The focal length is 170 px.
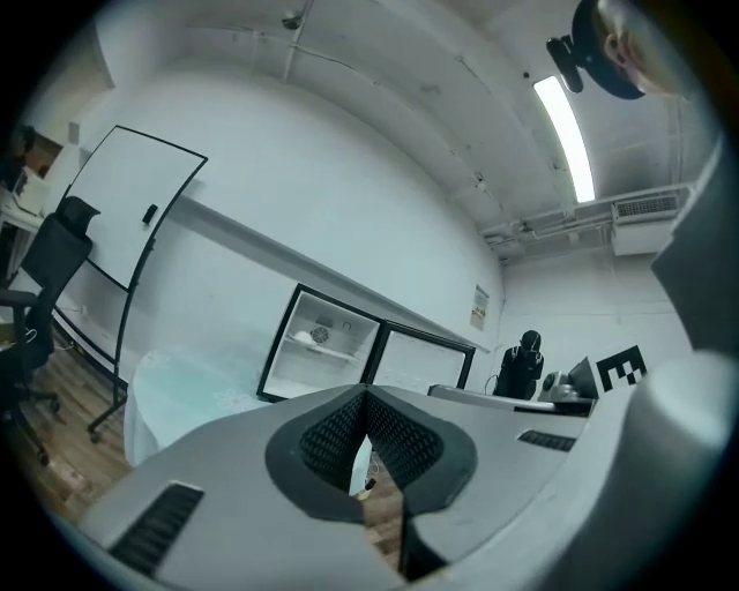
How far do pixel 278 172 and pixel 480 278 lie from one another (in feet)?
8.308

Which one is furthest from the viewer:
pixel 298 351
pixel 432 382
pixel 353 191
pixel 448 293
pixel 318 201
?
pixel 448 293

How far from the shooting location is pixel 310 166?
1096mm

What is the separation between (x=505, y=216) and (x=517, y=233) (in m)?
0.358

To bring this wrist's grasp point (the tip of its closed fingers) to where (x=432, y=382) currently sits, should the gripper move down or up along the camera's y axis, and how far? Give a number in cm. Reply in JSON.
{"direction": "down", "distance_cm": 29.8}

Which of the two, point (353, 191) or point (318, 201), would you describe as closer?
point (318, 201)

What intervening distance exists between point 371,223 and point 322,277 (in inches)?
22.67

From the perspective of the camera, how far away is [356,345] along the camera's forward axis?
85.2 centimetres

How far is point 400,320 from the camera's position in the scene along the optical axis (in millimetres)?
1565

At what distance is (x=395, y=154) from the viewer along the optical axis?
1530mm

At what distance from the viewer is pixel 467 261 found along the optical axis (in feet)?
6.537

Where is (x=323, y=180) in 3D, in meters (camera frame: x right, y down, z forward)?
(-0.345, -0.868, 1.149)

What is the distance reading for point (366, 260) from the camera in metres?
1.296

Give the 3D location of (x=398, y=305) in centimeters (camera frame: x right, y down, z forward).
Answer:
(24.4, 8.0, 144.9)

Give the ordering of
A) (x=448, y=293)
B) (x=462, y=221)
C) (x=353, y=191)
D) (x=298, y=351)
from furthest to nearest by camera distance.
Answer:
(x=462, y=221) > (x=448, y=293) > (x=353, y=191) > (x=298, y=351)

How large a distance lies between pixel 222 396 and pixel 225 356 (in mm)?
594

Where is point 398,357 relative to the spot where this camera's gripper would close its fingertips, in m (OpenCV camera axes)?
(0.112, 0.201, 0.584)

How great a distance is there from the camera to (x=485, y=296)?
221.8 cm

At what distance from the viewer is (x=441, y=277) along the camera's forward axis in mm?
1722

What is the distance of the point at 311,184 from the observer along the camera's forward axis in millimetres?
1101

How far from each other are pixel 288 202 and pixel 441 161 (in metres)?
1.657

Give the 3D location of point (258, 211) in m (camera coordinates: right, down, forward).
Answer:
(-0.706, -0.533, 0.930)

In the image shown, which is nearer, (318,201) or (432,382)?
(432,382)

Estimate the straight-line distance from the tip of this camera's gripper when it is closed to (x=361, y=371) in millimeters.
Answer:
686

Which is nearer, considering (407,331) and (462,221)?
(407,331)

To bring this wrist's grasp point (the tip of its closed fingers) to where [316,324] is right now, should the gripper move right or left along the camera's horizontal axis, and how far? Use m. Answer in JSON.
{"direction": "left", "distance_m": 0.272}

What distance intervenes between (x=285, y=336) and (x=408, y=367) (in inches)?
19.93
